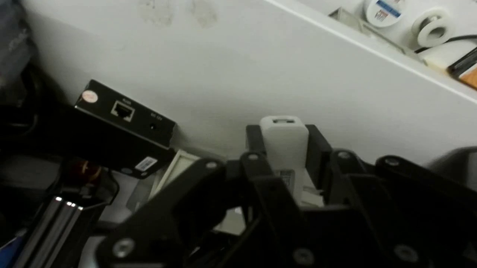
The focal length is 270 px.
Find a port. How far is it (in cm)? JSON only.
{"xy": [123, 111], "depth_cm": 24.7}
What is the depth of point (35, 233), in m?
0.277
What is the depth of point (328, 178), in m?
0.130
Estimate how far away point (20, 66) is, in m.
0.203
